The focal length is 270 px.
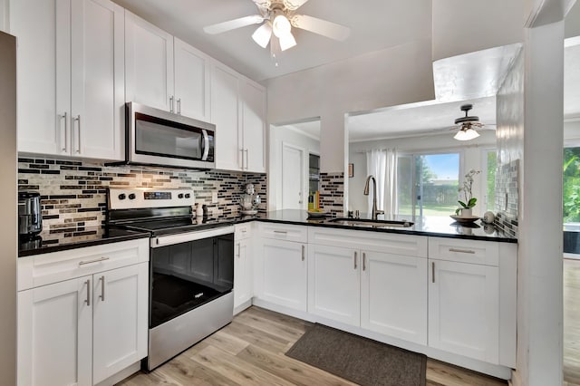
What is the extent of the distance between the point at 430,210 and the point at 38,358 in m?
6.28

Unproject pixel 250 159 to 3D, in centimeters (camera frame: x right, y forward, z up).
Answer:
(-45, 304, 39)

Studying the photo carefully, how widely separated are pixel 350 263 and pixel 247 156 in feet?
5.32

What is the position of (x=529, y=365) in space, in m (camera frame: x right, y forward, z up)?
(1.22, 1.35, -0.88)

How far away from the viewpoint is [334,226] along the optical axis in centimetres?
220

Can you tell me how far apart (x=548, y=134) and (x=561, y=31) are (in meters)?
0.50

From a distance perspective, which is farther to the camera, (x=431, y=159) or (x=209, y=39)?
(x=431, y=159)

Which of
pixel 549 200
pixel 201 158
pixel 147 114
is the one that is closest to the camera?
pixel 549 200

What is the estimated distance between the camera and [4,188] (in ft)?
3.38

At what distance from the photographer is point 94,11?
1.72 metres

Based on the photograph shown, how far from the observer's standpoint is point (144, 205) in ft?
7.29

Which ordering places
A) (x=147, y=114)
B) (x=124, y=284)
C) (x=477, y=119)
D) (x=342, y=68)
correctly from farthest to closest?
(x=477, y=119)
(x=342, y=68)
(x=147, y=114)
(x=124, y=284)

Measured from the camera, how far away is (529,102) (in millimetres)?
1365

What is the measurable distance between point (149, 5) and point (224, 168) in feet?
4.60

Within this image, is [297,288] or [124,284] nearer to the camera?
[124,284]

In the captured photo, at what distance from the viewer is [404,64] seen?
2.54 m

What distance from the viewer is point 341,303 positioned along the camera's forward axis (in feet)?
7.17

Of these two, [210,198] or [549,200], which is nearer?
[549,200]

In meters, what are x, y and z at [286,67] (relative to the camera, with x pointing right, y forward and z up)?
(-0.04, 3.00, 1.42)

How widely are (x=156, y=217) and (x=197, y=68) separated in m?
1.38

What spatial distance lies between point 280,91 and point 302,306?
242 centimetres

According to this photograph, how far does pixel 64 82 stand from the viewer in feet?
5.22

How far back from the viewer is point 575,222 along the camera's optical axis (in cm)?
439
